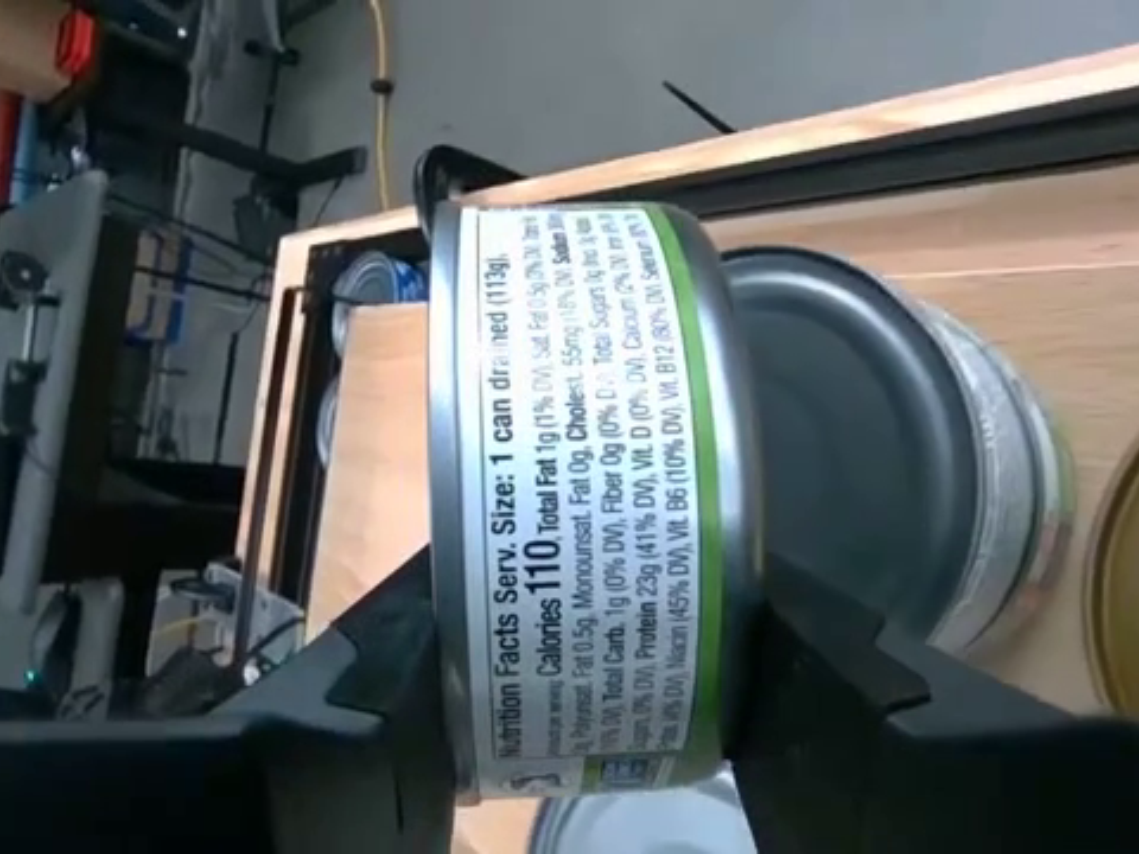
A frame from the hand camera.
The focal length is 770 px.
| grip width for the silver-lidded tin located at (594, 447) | 3.3 cm |
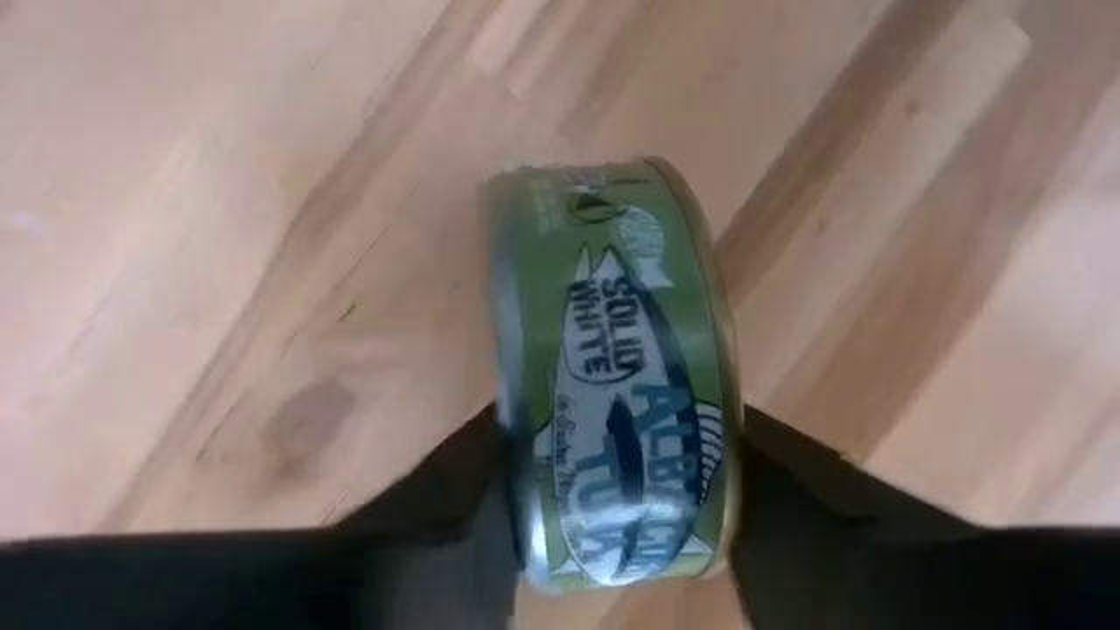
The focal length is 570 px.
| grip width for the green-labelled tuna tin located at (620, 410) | 3.3 cm |
